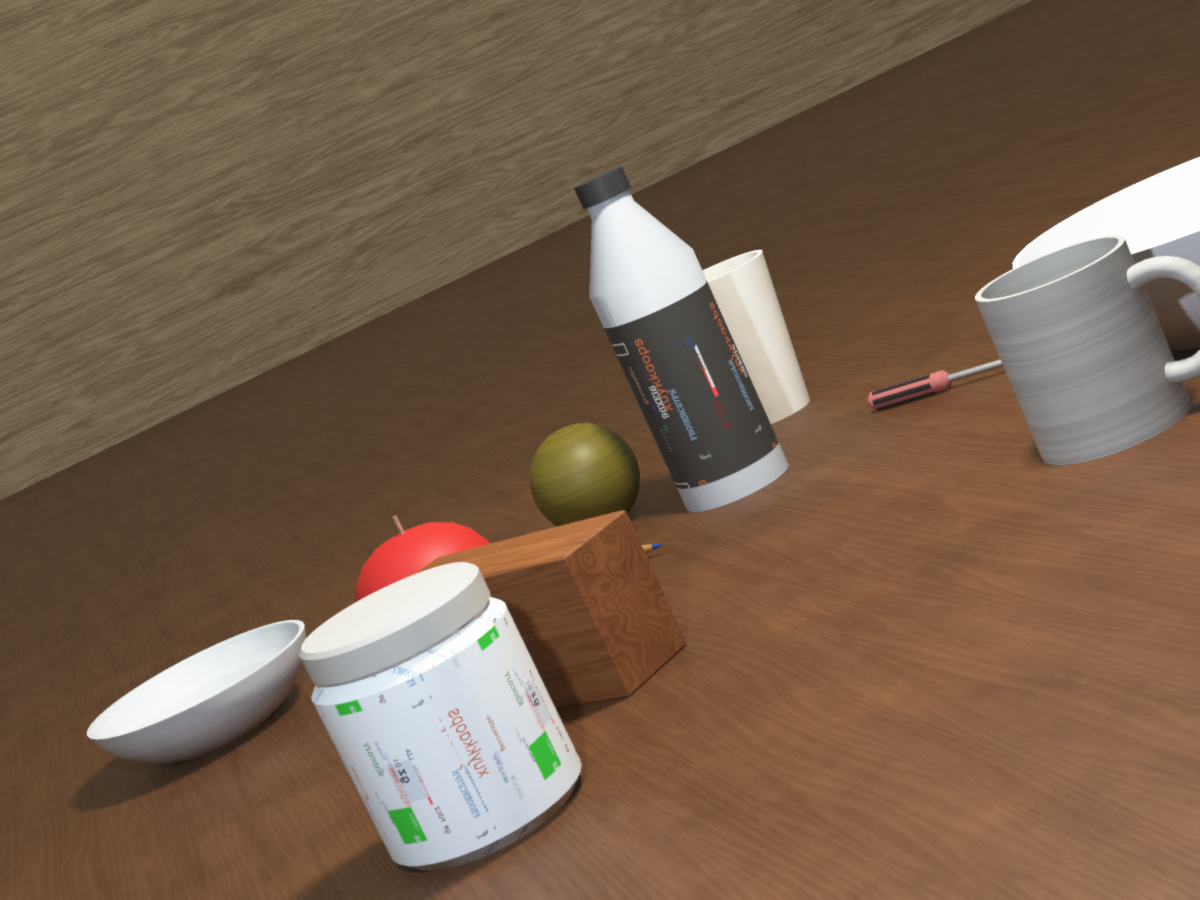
1. How far into the scene is the spot at pixel (1061,827), counting from the camera? Tell me briefly.
Approximately 580 millimetres.
2. What depth would a depth sensor at the camera report for the jar at (440,718)? Tell me briefly.
About 748 millimetres from the camera.
3. Depth to the bowl at (197,684), please. Tell me briefly.
The camera is 1186 millimetres from the bowl at (197,684).
4. Depth estimate for the spot at pixel (393,838), please. Tell me briefly.
The depth is 772 millimetres.
5. hey which is further back, the spot at pixel (506,829) or the screwdriver at (922,386)
Tell me briefly.
The farther one is the screwdriver at (922,386).
